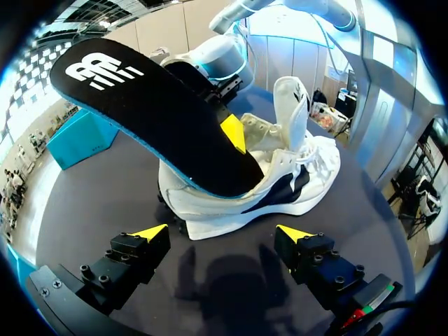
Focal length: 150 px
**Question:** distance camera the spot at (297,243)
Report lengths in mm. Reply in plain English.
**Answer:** The camera sees the spot at (297,243) at a depth of 71 millimeters.

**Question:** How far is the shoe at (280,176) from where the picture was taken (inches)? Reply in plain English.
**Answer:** The camera sees the shoe at (280,176) at a depth of 5.6 inches.

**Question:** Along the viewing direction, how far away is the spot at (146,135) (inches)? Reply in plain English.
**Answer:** The estimated depth of the spot at (146,135) from the camera is 2.7 inches.

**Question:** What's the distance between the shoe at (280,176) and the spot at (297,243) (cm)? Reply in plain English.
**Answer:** The direct distance between the shoe at (280,176) and the spot at (297,243) works out to 8.0 centimeters.

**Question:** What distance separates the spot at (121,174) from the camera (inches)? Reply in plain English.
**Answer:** The range from the camera to the spot at (121,174) is 11.0 inches.

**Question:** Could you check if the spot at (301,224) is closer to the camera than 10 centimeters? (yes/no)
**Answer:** no

